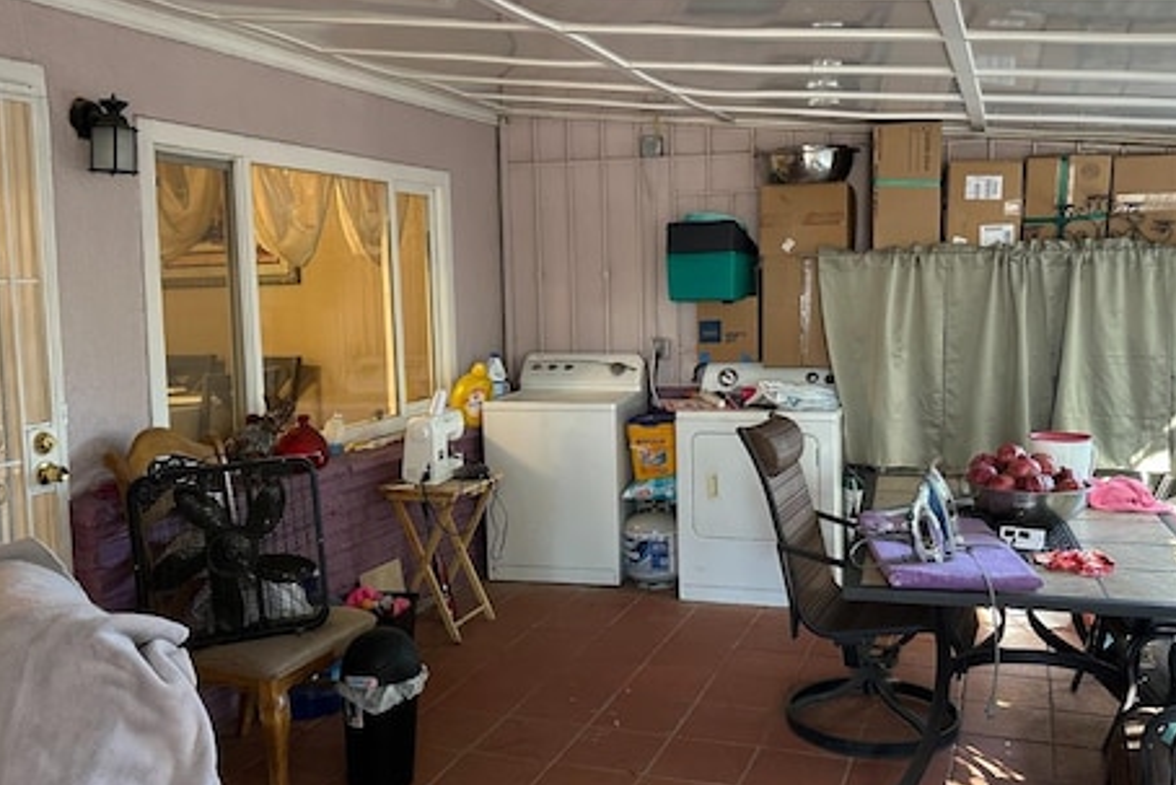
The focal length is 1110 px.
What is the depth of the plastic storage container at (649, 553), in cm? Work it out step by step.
Edges: (652, 508), (652, 588)
Physical span ~ 39.3 cm
Apparent span = 588 - 508 = 80 px
Distance = focal length * physical span / apparent span = 1110 * 39.3 / 80 = 545.3 cm
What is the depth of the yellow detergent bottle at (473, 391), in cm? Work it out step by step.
Edges: (487, 362), (463, 424)
Physical span ~ 33.4 cm
Apparent span = sqrt((487 - 463)**2 + (424 - 362)**2) = 66 px
Distance = focal length * physical span / apparent span = 1110 * 33.4 / 66 = 561.7 cm
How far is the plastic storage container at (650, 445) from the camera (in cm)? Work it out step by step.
Edges: (653, 409), (652, 481)
Physical span ~ 35.6 cm
Apparent span = sqrt((653 - 652)**2 + (481 - 409)**2) = 72 px
Distance = focal length * physical span / apparent span = 1110 * 35.6 / 72 = 548.8 cm
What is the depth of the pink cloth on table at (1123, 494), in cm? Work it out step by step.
Edges: (1086, 503), (1170, 506)
Physical span ~ 28.5 cm
Apparent span = sqrt((1170 - 1086)**2 + (506 - 503)**2) = 84 px
Distance = focal length * physical span / apparent span = 1110 * 28.5 / 84 = 376.6 cm
